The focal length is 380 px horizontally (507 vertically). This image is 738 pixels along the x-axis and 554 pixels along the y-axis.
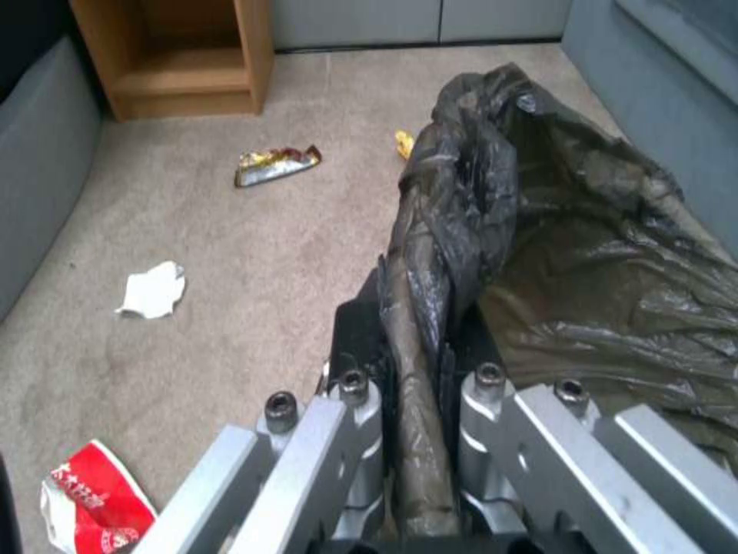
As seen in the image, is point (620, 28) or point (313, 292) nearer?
point (313, 292)

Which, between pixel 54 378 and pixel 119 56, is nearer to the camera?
pixel 54 378

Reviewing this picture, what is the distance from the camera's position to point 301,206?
0.823 meters

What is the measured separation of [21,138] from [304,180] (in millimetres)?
529

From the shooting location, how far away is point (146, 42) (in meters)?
1.124

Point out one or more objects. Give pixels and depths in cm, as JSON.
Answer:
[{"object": "folded liner", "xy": [430, 269], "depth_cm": 12.9}]

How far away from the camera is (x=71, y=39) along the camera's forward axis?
870 mm

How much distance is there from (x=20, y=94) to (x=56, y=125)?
7.1 centimetres

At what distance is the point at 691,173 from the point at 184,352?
3.277 feet

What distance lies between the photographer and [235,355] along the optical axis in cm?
61.9

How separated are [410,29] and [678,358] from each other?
121.9 centimetres

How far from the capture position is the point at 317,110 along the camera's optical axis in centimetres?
104.4

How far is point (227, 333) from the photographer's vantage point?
642mm

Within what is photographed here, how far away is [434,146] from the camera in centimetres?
16.0

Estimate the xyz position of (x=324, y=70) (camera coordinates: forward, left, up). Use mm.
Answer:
(1177, 136, 501)

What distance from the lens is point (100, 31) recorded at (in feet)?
3.032

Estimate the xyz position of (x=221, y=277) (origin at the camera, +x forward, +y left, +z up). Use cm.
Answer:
(71.2, 27.7, 0.8)

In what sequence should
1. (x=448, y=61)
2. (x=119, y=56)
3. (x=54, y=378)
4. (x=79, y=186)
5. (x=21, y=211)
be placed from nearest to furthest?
(x=54, y=378), (x=21, y=211), (x=79, y=186), (x=119, y=56), (x=448, y=61)
